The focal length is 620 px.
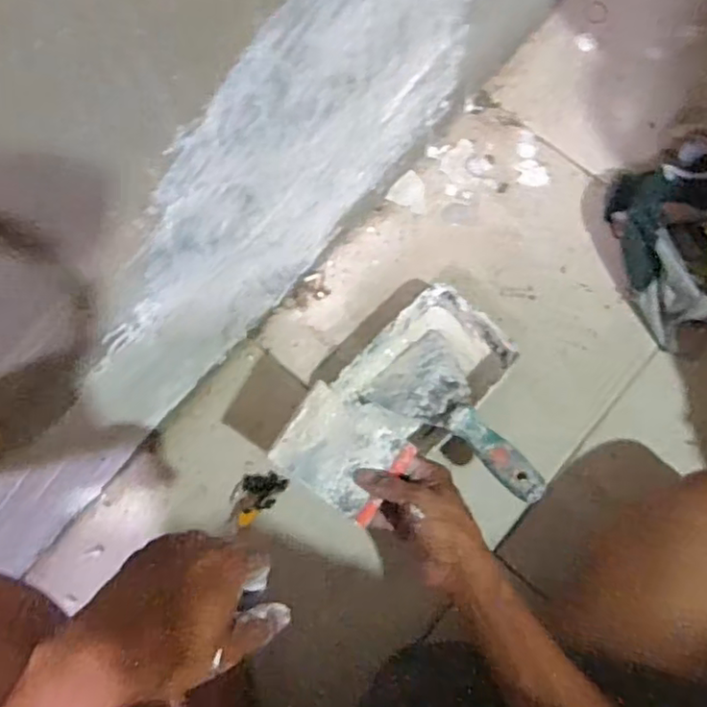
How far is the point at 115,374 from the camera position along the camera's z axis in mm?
514

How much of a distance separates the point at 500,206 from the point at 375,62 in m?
0.250

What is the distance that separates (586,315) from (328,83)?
366 millimetres

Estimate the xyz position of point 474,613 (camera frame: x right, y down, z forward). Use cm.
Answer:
(8.8, 18.9, 45.3)

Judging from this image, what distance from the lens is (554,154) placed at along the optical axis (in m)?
0.727

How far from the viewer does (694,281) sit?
0.628 metres

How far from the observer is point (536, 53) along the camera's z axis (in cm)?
75.8

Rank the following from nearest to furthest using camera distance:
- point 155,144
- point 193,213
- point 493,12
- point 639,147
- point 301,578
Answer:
point 155,144
point 193,213
point 301,578
point 493,12
point 639,147

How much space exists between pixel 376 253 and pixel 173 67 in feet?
1.217

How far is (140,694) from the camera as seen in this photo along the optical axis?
285mm

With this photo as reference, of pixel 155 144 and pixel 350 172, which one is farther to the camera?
pixel 350 172

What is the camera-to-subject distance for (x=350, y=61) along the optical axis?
494 mm

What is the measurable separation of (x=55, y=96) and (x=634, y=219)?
0.560 metres

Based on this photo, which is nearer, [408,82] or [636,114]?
[408,82]

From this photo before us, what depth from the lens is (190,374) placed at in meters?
0.631

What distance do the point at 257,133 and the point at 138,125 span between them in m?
0.112

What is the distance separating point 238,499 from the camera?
63.1 centimetres

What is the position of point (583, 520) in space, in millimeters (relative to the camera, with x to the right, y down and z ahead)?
(213, 154, 577)

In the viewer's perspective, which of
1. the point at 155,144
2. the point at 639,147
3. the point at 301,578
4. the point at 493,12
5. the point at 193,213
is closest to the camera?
the point at 155,144

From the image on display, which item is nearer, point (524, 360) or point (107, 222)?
point (107, 222)

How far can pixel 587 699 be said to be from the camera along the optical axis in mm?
418

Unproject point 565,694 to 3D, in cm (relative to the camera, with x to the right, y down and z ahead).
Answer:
(14.3, 23.0, 42.1)

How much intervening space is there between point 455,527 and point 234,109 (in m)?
0.338
